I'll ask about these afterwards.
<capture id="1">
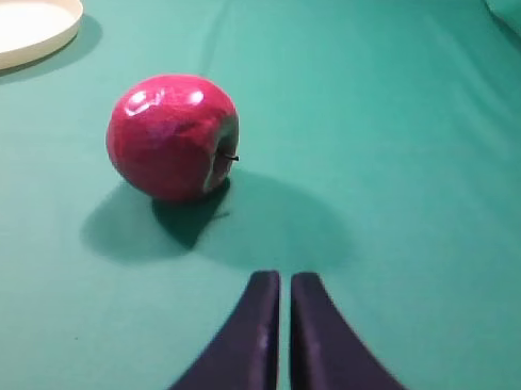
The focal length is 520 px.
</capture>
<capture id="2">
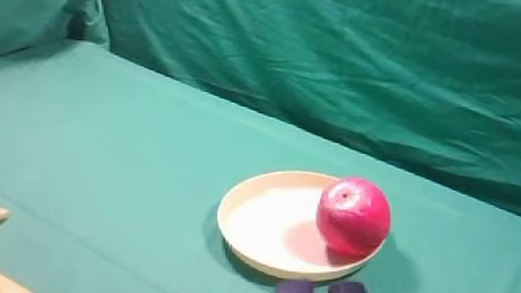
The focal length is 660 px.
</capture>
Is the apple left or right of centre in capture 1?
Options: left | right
left
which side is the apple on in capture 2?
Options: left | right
right
